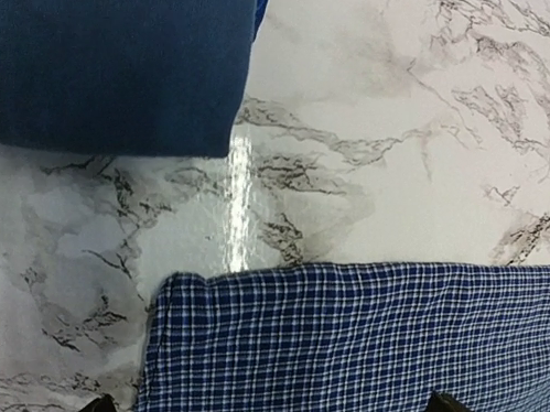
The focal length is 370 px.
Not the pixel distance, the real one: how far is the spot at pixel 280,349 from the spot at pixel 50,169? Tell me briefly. I'd say 11.9 centimetres.
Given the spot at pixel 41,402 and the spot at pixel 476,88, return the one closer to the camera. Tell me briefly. The spot at pixel 41,402 is closer to the camera.
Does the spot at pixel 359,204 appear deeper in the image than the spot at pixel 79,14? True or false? True
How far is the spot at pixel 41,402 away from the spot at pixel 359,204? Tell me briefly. Around 16.6 centimetres.
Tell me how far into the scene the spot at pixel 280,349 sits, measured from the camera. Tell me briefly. I'd estimate 14.5 centimetres.
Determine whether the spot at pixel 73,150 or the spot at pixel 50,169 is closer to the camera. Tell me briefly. Closer: the spot at pixel 73,150
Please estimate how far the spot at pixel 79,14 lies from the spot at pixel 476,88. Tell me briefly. About 20.4 centimetres apart.
